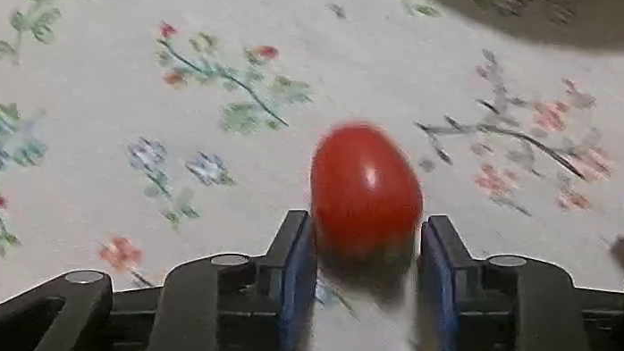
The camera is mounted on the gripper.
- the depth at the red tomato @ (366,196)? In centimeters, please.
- Depth: 15.7 cm.
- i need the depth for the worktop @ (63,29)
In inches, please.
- 8.2 in or so.
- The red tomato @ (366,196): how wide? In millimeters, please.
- 27 mm
